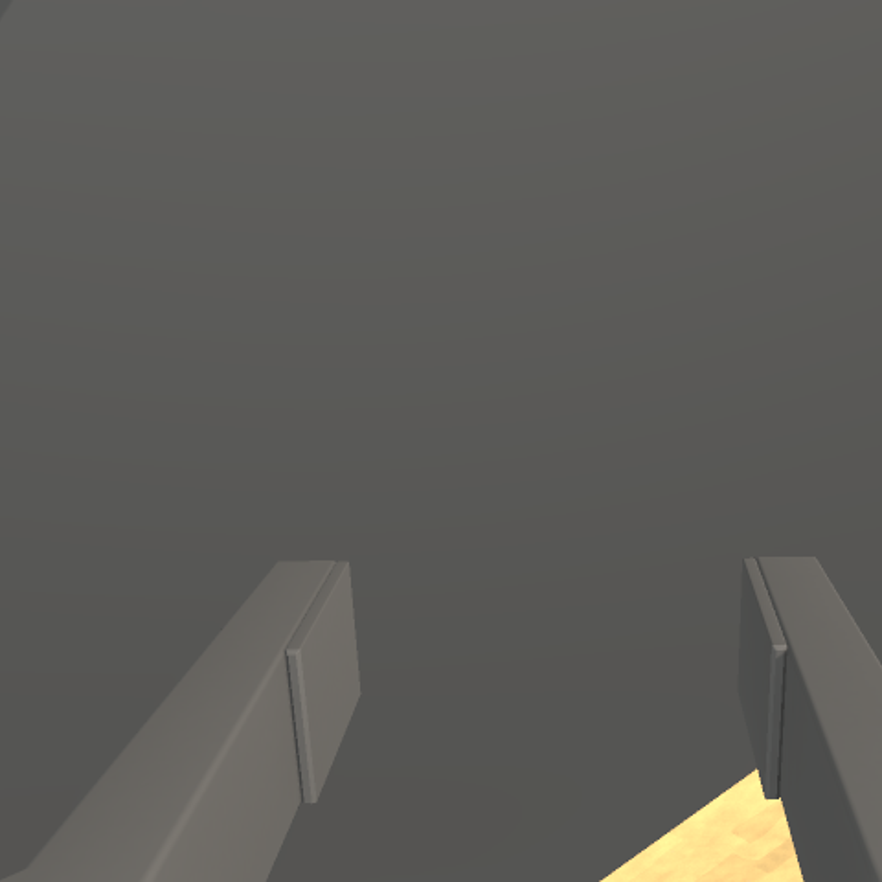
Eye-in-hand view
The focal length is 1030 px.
Question: is it lined up with the spot at (601, 465) within 2 centimetres or not
(yes/no)
Answer: no

Question: is it lined up with the spot at (384, 68) within 4.8 centimetres or not
(yes/no)
Answer: no

Question: if the hand moves 20 centimetres straight ahead, does it still fall short of the spot at (384, 68)
(yes/no)
Answer: no

Question: how far left right up down to get on the spot at (509, 741)
Round it. Write numbers in words.
Answer: left by two centimetres / down by sixteen centimetres

Question: Suppose you drive the end effector forward by 10 centimetres. Would you still come up short of the spot at (509, 741)? (yes/no)
Answer: yes

Question: How far forward, along the gripper's axis, is the spot at (601, 465) from the tips of the jaws? Round it. Write numbers in words.
Answer: eighteen centimetres

